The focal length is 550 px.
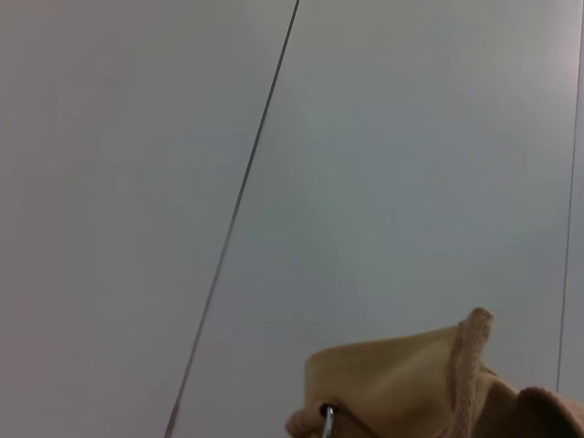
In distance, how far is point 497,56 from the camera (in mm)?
627

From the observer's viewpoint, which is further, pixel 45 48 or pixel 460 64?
pixel 460 64

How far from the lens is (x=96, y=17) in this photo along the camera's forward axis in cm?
42.9

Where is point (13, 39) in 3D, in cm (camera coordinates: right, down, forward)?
(-19.3, -12.9, 39.6)

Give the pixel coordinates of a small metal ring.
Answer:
(328, 422)

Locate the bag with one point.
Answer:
(411,383)

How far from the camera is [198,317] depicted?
0.41 meters

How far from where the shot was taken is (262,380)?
16.69 inches

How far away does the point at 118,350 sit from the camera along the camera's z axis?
1.240ft

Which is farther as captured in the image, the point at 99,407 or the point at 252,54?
the point at 252,54

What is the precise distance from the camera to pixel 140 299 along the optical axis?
1.286 ft

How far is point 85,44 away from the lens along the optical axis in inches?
16.54

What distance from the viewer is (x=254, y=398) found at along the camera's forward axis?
41.7 centimetres

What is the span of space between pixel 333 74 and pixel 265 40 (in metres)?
0.07

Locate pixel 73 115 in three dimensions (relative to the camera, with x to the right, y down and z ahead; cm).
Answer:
(-15.3, -7.6, 40.3)

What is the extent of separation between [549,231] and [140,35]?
46.9cm

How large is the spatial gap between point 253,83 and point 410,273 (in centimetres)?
22.3

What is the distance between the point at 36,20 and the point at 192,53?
0.12 meters

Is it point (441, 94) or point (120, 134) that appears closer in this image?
point (120, 134)
